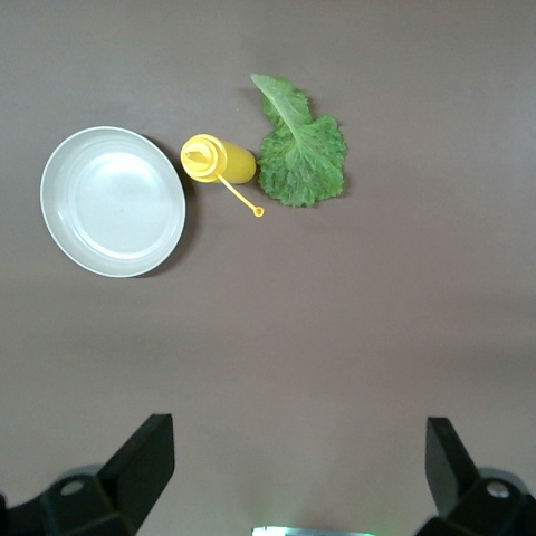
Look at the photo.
If this photo were mirrored horizontally, would the leaf appear to the left or right of the yellow squeeze bottle at column 211, row 159?
=> Left.
A point further along the ray from the leaf past the yellow squeeze bottle at column 211, row 159 lies on which side of the yellow squeeze bottle at column 211, row 159, right or left?
=> Left.
